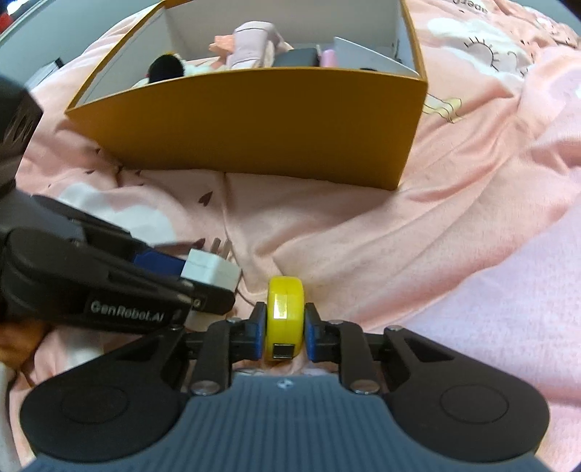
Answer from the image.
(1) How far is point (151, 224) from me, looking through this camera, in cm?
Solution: That's 20.3 centimeters.
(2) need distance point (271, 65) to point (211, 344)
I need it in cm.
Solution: Estimated: 20.2 centimeters.
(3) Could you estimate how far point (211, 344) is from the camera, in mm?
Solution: Depth: 78 millimeters.
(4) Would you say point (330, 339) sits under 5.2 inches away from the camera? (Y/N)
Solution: Y
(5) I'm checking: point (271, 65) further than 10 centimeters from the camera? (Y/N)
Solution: Y
